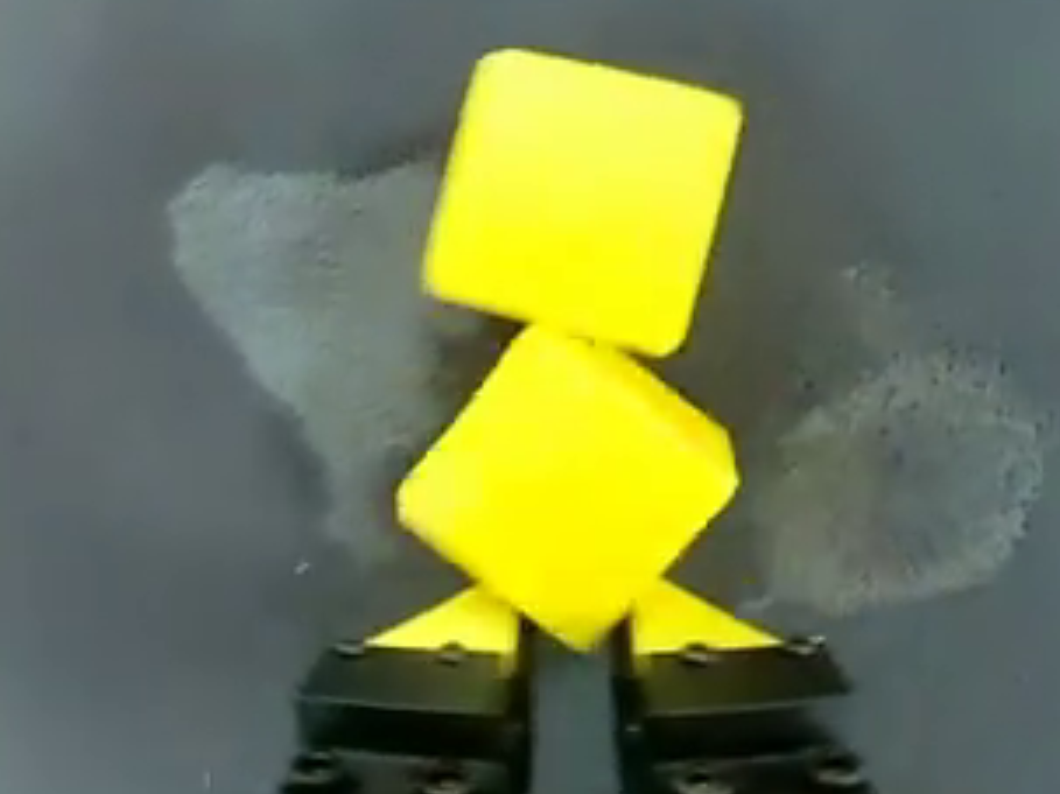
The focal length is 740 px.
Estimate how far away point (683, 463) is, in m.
0.087
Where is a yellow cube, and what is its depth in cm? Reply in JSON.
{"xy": [582, 197], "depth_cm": 8.4}
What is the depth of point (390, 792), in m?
0.063
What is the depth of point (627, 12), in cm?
11.2
